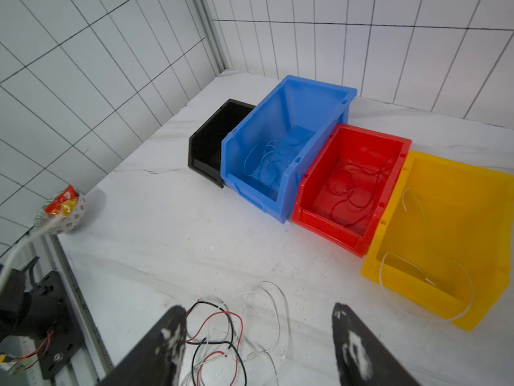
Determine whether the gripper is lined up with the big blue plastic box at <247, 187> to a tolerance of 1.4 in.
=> No.
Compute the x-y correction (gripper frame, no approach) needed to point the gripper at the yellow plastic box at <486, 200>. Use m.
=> Right 0.310 m / down 0.052 m.
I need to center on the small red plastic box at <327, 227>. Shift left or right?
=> Right.
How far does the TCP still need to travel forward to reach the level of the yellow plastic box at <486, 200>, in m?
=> ~0.201 m.
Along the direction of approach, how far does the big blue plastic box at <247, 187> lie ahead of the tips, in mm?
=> ~299 mm.
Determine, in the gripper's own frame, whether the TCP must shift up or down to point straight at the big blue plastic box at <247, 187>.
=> Down.
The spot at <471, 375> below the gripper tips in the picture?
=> Yes.
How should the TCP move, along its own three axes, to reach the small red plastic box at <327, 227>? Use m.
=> Right 0.103 m / down 0.105 m / forward 0.215 m.
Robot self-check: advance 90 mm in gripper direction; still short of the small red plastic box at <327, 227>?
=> Yes.
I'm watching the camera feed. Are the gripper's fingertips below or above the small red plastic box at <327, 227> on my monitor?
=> Below.
